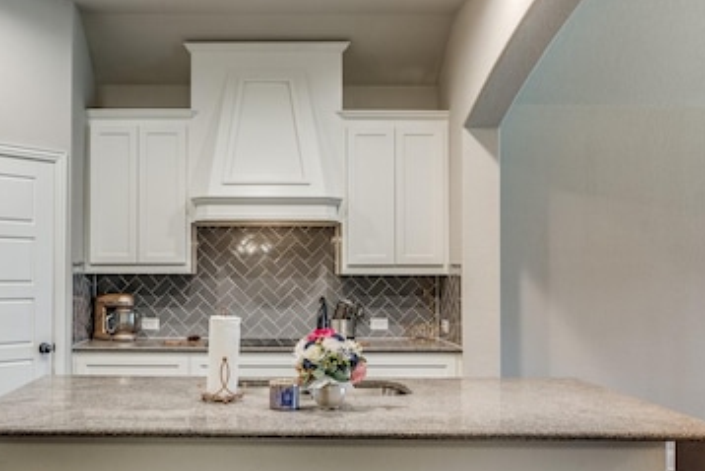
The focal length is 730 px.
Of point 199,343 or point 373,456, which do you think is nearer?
point 373,456

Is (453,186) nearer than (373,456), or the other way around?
(373,456)

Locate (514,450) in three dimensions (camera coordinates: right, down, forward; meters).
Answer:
(0.54, 0.73, 2.55)

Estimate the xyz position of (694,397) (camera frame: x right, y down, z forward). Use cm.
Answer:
(233, 112, 538)

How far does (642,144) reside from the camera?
5412 mm

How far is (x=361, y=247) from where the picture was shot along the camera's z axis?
16.2 feet

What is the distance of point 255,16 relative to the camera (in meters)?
4.80

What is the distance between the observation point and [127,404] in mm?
2483

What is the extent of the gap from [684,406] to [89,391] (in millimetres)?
4262

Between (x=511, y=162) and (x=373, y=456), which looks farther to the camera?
(x=511, y=162)

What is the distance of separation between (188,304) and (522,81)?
103 inches

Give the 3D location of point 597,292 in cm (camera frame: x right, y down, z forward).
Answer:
(168, 40, 534)

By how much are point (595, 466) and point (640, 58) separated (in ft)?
10.9

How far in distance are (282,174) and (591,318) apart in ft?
7.80

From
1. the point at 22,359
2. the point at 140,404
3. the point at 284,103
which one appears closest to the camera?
the point at 140,404

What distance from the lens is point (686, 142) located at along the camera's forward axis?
5451 mm

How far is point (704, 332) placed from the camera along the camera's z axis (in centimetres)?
541

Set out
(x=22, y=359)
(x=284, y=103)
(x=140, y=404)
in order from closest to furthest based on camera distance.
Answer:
(x=140, y=404) < (x=22, y=359) < (x=284, y=103)

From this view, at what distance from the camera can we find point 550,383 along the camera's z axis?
3.25m

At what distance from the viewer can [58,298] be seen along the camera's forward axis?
4.25 m

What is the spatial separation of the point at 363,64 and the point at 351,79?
0.18 m

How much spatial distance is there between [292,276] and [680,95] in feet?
9.61

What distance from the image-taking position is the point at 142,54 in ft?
16.4
